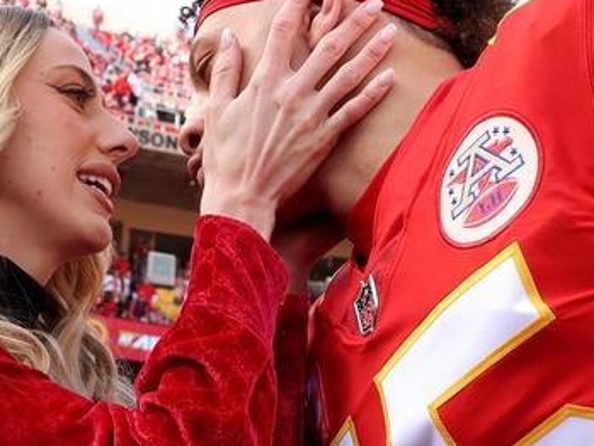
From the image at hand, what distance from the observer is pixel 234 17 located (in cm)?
198

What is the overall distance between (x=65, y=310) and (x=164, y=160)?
76.4ft

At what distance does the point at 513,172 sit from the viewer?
1.38 metres

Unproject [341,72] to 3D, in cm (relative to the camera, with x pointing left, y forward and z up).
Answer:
(-6, 183, 21)

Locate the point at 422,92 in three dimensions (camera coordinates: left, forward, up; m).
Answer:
(-0.18, 1.85, 0.19)

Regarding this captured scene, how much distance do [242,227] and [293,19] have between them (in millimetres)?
311

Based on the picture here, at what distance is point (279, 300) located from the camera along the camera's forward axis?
188 cm

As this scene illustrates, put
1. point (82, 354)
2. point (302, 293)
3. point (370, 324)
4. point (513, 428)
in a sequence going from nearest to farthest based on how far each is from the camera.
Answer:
point (513, 428)
point (370, 324)
point (302, 293)
point (82, 354)

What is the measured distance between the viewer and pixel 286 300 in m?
2.00

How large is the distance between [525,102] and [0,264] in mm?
1165

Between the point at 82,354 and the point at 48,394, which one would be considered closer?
the point at 48,394

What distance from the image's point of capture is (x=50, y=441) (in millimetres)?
1675

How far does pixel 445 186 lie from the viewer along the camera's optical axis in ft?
4.97

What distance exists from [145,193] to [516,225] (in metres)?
26.2

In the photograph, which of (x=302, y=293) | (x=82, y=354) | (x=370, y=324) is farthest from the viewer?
(x=82, y=354)

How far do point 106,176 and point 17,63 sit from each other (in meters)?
0.27

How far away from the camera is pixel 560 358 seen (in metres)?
1.33

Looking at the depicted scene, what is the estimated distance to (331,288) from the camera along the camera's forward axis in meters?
1.93

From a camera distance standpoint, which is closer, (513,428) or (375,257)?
(513,428)

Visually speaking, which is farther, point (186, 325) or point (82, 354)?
point (82, 354)

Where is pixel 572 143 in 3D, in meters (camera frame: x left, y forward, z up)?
(-0.28, 1.32, 0.08)

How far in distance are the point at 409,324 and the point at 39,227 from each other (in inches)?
39.9

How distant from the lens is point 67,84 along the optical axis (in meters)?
2.41
